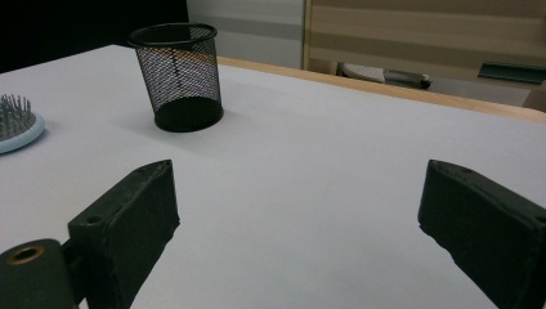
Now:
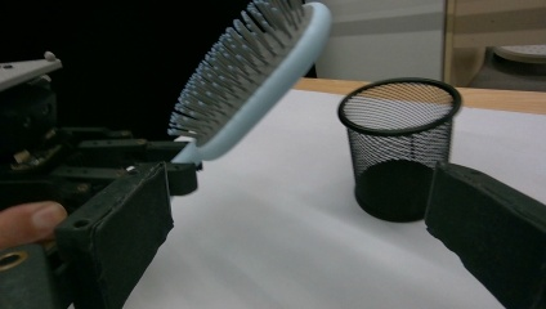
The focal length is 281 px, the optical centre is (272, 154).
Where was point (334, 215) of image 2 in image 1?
[131, 130]
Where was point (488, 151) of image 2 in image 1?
[263, 96]
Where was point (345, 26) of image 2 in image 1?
[225, 22]
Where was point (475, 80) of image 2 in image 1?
hidden
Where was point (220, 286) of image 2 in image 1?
out of view
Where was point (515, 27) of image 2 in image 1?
[348, 49]
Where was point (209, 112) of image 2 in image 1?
out of view
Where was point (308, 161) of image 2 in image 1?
[128, 98]
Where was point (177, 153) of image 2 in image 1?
out of view
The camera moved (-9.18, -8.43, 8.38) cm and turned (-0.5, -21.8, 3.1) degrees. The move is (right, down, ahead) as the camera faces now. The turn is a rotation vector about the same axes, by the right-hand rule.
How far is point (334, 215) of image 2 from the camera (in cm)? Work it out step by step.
Same point in image 1: (131, 130)
Lens distortion: small
Without the rotation = (131, 130) rotated by (0.5, 21.8, -3.1) degrees = (247, 134)
Shift in x = 247 - 334 = -87 px
Pixels from centre = 247 - 272 = -25 px
Depth = (focal length × move right - pixels from centre × move ahead) / shift = (281 × (-9.18) - (-25) × 8.38) / (-87) = (-2579.58 - (-209.5)) / (-87) = -2370.08 / (-87) = 27.2 cm
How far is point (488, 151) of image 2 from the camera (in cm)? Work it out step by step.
Same point in image 1: (263, 96)
Lens distortion: small
Without the rotation = (263, 96) rotated by (0.5, 21.8, -3.1) degrees = (371, 87)
Shift in x = 371 - 488 = -117 px
Pixels from centre = 371 - 272 = 99 px
Depth = (focal length × move right - pixels from centre × move ahead) / shift = (281 × (-9.18) - 99 × 8.38) / (-117) = (-2579.58 - 829.62) / (-117) = -3409.2 / (-117) = 29.1 cm
